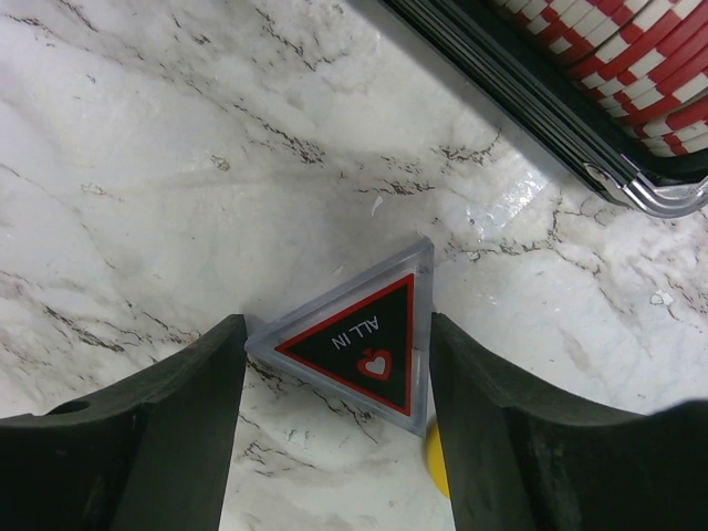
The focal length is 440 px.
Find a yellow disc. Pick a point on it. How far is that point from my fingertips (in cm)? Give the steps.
Where the fingertips would meet: at (339, 325), depth ≈ 14.9 cm
Yellow disc: at (434, 450), depth ≈ 8.5 cm
Ahead = object depth − fingertip depth = 8.5 − 14.9 = -6.4 cm
Right of the fingertips ≈ 2.1 cm
Down from the fingertips ≈ 1.6 cm
Distance = √(ahead² + right² + down²) = √((-6.4)² + 2.1² + 1.6²) = 6.9 cm
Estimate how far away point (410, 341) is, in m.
0.117
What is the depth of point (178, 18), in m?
0.125
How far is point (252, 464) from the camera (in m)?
0.107
